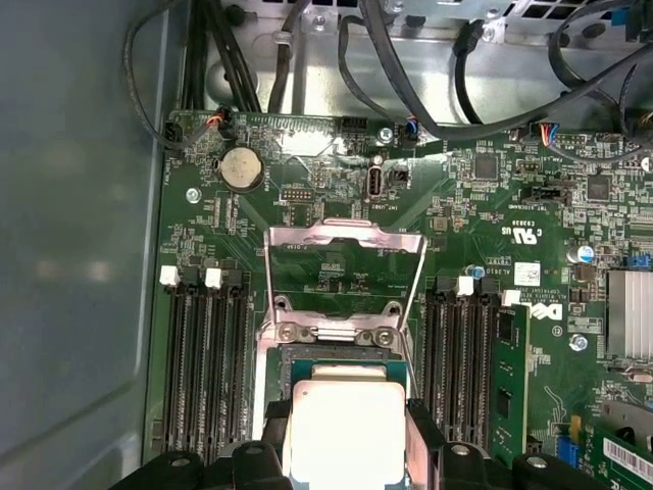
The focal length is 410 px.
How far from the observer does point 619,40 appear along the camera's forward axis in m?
0.222

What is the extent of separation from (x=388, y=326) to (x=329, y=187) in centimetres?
7.4

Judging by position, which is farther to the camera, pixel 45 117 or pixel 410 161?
pixel 410 161

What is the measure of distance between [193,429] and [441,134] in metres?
0.183

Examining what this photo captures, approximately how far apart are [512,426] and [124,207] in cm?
19.1

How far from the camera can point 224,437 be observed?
193 mm

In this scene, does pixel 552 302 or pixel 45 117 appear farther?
pixel 552 302

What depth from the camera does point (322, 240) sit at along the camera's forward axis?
152mm

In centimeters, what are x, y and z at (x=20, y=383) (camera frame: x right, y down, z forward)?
(-8.8, 3.9, 11.6)

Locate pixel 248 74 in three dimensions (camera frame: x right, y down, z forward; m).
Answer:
(-0.041, -0.095, 0.218)

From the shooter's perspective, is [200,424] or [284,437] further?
[200,424]

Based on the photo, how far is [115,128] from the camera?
16.0 centimetres

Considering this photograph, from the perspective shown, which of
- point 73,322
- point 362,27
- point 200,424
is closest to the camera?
point 73,322

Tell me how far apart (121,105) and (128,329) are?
9.6 cm

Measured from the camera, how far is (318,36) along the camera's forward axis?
22.1 centimetres

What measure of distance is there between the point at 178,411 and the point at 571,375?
19.4 cm

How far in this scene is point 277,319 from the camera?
0.637ft

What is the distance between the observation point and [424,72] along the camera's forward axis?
0.726 feet

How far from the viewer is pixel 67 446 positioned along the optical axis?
0.140 meters

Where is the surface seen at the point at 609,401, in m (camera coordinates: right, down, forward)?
(0.123, 0.066, 0.172)

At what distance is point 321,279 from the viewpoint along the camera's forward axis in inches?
7.88

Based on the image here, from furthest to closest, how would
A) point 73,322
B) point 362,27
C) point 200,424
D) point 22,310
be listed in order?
point 362,27 → point 200,424 → point 73,322 → point 22,310

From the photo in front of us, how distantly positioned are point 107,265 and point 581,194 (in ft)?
0.735
